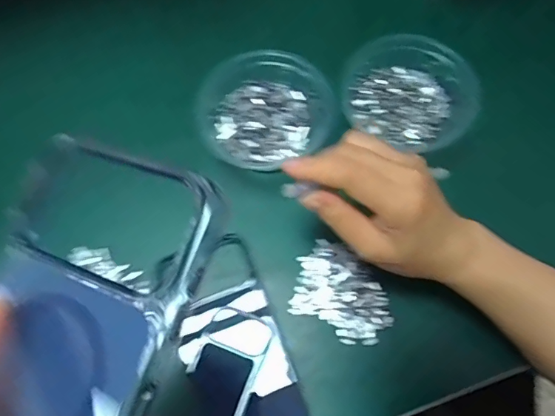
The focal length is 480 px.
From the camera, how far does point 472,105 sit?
0.416 meters

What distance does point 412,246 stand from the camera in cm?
30.6

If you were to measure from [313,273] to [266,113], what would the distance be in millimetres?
148

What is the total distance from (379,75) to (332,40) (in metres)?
0.278

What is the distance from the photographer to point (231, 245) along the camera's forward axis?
411mm

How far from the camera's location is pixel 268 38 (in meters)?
0.730

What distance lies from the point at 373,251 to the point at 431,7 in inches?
12.84

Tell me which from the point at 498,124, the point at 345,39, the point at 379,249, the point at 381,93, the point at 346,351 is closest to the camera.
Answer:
the point at 379,249

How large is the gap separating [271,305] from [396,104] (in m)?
0.211

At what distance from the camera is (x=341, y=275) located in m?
0.400

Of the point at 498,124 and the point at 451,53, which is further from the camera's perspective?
the point at 498,124

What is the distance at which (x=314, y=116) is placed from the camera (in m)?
0.430

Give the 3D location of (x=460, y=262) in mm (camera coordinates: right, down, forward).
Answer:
(125, 37, 326)

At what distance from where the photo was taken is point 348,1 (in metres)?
0.621

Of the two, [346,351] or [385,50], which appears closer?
[346,351]

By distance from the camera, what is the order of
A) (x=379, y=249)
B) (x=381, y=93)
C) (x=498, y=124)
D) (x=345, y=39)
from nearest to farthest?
(x=379, y=249) < (x=381, y=93) < (x=498, y=124) < (x=345, y=39)

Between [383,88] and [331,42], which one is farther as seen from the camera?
[331,42]

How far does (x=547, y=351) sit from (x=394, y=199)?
169 mm

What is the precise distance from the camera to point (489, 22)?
0.489 m

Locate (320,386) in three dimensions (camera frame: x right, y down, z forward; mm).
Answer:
(34, 143, 382)

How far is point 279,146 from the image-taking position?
432 millimetres

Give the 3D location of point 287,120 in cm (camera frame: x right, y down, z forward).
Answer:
(0.9, -7.9, 43.1)

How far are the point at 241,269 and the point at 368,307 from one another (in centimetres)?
11.1
